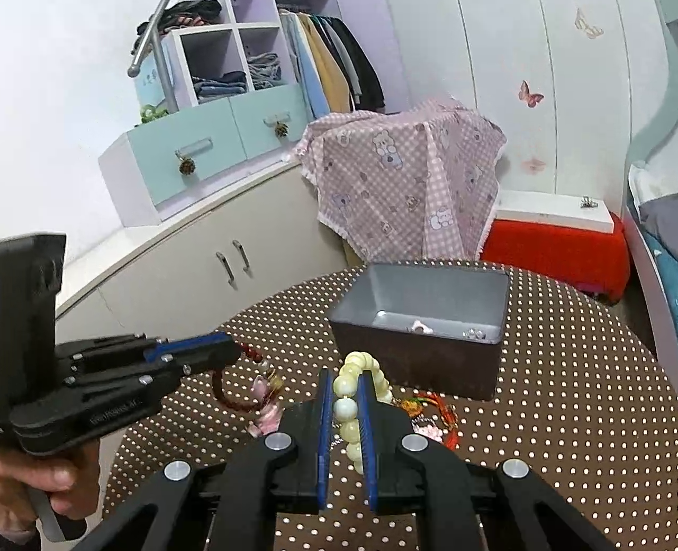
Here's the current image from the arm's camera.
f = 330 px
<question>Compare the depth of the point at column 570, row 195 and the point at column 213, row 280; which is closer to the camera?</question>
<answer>point at column 213, row 280</answer>
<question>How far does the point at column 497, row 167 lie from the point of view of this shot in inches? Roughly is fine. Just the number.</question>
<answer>57</answer>
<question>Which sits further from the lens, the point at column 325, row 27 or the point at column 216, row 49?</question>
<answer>point at column 325, row 27</answer>
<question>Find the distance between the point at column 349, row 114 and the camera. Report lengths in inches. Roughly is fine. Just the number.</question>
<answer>48</answer>
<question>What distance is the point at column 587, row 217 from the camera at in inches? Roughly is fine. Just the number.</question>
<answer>42</answer>
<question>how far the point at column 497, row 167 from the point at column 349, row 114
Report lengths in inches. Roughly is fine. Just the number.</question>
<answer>31</answer>
